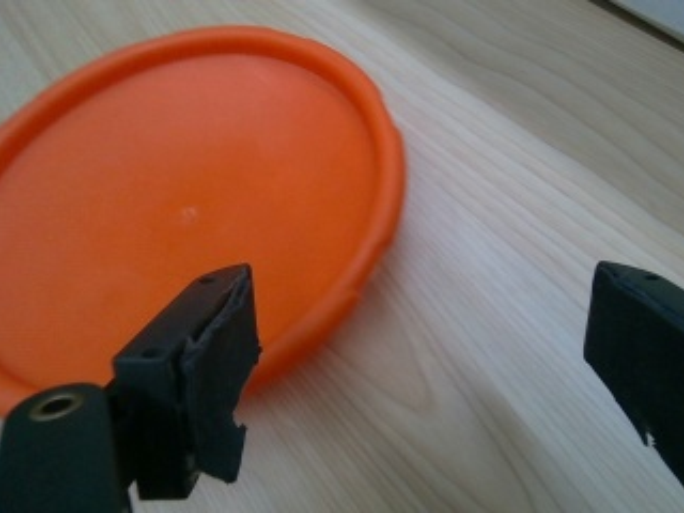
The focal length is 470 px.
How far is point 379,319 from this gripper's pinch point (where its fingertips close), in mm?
35

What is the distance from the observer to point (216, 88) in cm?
18.6

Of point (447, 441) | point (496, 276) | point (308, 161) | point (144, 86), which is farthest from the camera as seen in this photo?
point (144, 86)

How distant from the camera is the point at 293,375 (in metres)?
0.138

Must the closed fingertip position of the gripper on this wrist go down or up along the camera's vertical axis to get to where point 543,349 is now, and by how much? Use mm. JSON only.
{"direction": "down", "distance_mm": 21}

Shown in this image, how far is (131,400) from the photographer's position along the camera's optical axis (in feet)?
0.213

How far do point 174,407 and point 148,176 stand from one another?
0.130 metres

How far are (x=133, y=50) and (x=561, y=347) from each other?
194 mm

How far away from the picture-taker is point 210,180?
0.560ft

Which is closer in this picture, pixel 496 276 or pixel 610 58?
pixel 496 276

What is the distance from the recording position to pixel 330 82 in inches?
6.91

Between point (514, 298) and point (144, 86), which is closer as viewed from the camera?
point (514, 298)

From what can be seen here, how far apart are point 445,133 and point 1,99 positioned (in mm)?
191

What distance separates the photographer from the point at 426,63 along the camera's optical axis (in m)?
0.194

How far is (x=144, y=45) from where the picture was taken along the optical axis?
19.4 cm

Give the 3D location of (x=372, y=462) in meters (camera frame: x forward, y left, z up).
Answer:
(0.124, -0.009, -0.055)

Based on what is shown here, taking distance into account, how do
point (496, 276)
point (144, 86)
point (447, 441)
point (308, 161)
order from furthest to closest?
1. point (144, 86)
2. point (308, 161)
3. point (496, 276)
4. point (447, 441)

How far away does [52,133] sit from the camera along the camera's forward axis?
0.616 feet

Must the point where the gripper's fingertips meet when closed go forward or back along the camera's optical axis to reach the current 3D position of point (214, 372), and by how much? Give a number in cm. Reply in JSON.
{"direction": "back", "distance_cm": 3.6}

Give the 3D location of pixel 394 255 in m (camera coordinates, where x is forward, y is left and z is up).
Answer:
(0.152, -0.018, 0.000)

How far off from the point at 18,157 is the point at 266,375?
5.38 inches

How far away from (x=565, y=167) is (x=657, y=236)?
3.8 cm

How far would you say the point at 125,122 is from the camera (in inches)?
7.33

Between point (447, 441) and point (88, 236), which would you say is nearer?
point (447, 441)

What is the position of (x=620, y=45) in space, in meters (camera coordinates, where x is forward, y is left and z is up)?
(0.185, -0.118, 0.089)

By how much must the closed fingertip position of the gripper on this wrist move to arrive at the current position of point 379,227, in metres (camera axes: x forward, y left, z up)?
(0.025, 0.007, 0.015)
